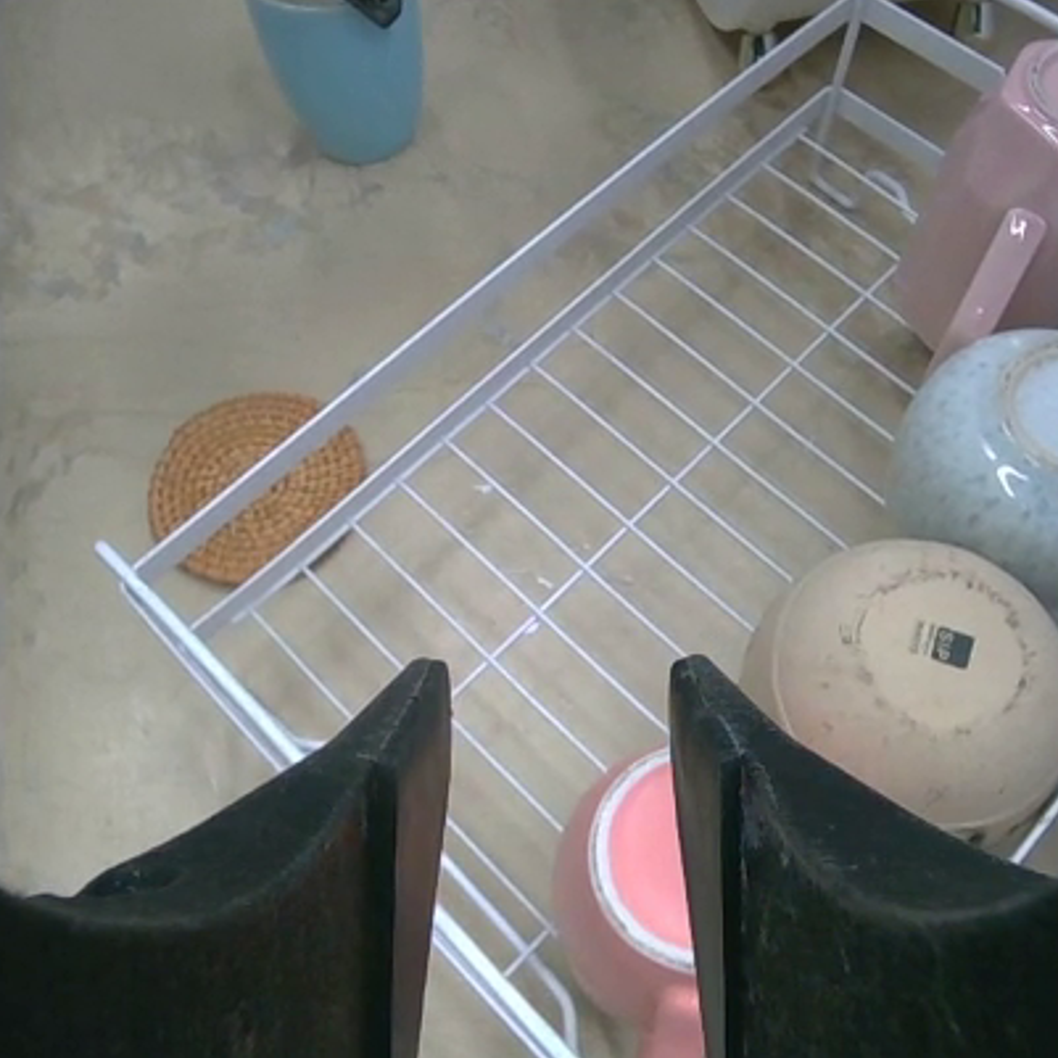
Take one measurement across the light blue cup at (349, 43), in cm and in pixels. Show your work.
True size: about 7.7 cm
Opposite edges: (263, 47), (421, 40)
Apparent size = sqrt((421 - 263)^2 + (47 - 40)^2) = 158 px
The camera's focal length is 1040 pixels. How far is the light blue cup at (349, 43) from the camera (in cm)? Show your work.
Distance from the camera = focal length * true size / apparent size = 1040 * 7.7 / 158 = 50.7 cm
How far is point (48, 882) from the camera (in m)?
0.403
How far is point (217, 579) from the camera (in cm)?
45.0
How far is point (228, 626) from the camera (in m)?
0.447
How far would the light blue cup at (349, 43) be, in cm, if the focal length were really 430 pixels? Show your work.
Distance from the camera = focal length * true size / apparent size = 430 * 7.7 / 158 = 21.0 cm
